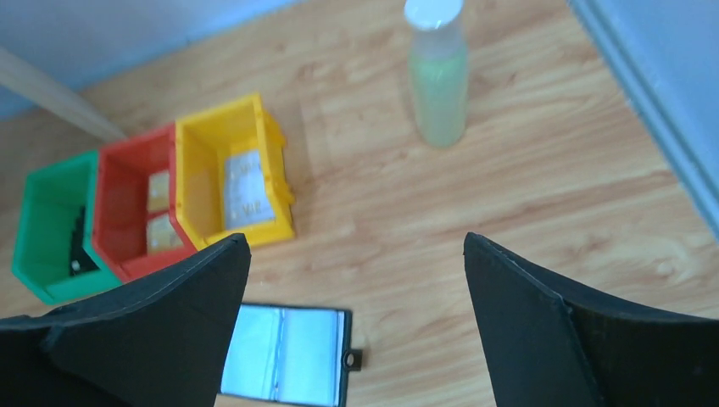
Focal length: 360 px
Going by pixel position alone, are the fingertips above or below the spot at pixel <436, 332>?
above
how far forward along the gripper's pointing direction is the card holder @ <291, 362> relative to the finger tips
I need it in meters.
0.039 meters
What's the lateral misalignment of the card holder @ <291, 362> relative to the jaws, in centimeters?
left: 6.6 centimeters
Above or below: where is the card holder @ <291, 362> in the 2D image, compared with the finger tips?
below
